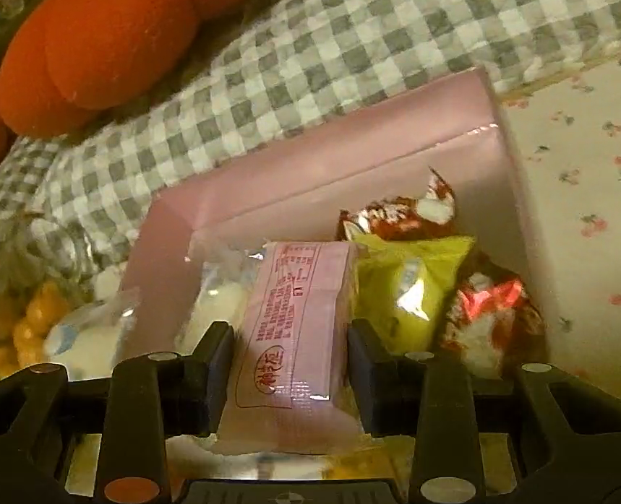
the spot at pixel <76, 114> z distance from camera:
0.427 m
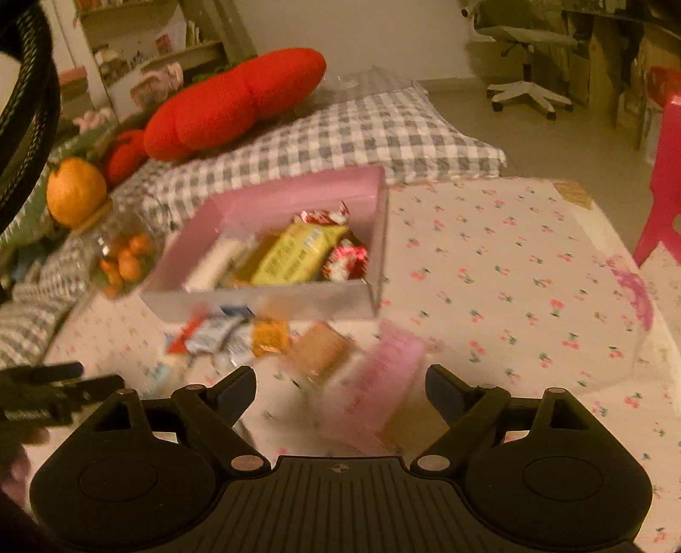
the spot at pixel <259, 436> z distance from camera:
0.210 m
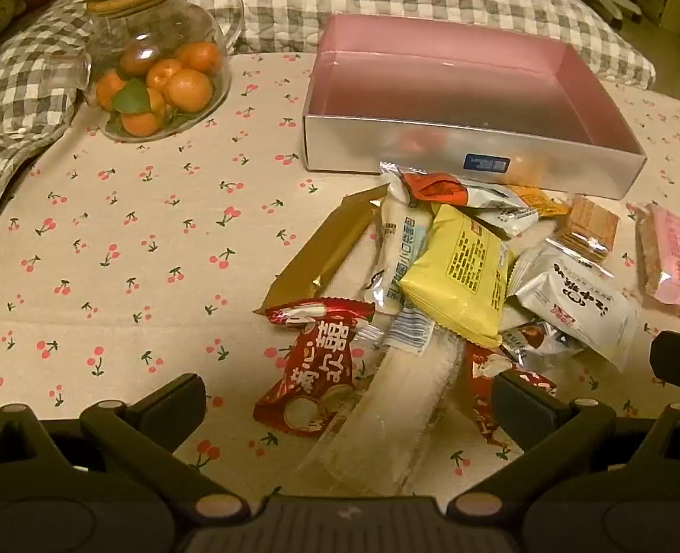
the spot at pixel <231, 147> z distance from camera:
0.326 m
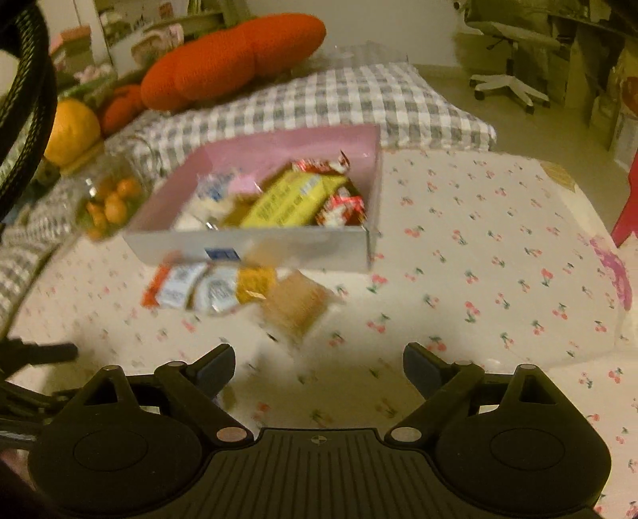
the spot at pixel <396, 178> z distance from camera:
0.311 m
